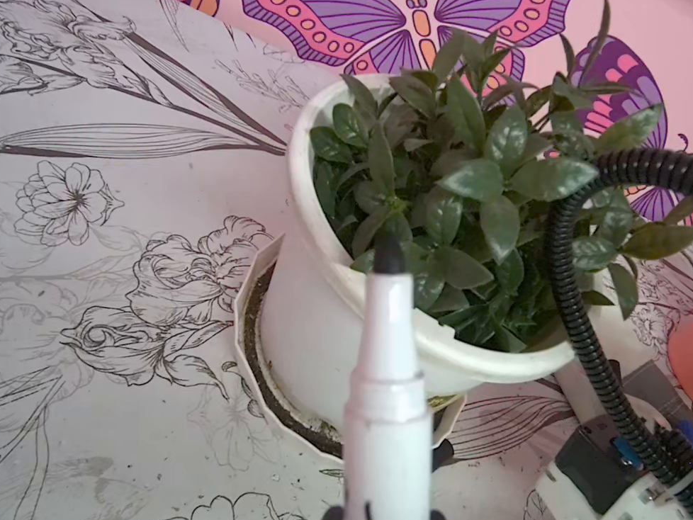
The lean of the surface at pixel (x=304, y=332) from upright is 4 degrees.
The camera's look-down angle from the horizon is 48 degrees.
